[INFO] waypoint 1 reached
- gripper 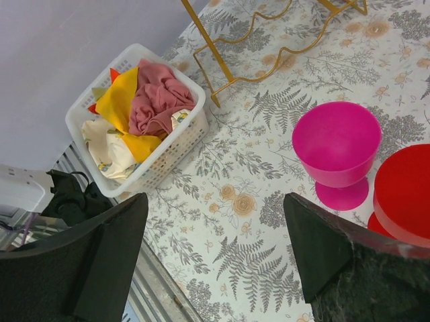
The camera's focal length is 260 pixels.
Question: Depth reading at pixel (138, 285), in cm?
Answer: 48.8 cm

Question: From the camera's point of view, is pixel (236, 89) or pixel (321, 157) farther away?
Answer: pixel (236, 89)

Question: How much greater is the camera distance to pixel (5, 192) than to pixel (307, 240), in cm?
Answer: 29.8 cm

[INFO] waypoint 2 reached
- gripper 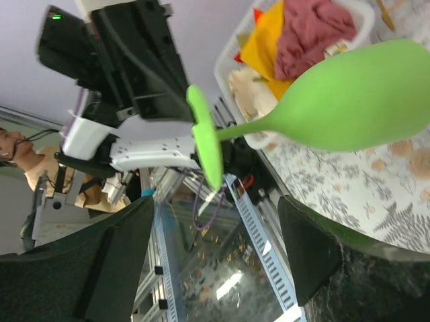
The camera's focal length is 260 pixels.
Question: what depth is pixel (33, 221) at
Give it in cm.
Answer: 61.6 cm

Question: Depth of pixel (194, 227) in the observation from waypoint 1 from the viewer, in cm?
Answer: 48.6 cm

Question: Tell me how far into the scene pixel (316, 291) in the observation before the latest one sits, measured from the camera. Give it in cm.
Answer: 10.2 cm

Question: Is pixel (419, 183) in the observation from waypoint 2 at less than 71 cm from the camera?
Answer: yes

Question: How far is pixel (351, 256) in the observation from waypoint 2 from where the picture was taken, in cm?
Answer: 6.5 cm

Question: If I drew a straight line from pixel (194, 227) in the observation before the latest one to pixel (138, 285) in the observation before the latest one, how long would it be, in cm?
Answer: 15.1 cm

